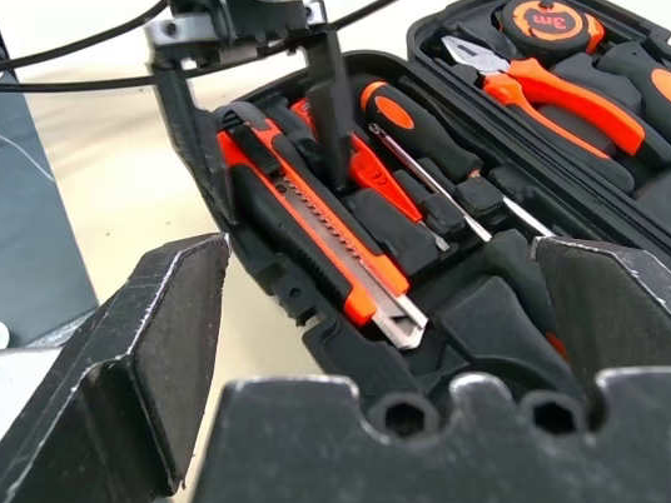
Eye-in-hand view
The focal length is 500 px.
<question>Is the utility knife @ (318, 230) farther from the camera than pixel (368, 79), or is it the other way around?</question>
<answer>pixel (368, 79)</answer>
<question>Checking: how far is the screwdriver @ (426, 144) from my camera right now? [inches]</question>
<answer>around 10.1in</answer>
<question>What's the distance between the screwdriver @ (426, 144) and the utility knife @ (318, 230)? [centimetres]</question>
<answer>around 8.0cm</answer>
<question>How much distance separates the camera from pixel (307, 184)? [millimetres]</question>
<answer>around 235mm</answer>
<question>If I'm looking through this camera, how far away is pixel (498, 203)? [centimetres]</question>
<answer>around 23.2cm</answer>
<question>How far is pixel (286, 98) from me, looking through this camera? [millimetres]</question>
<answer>around 280mm</answer>
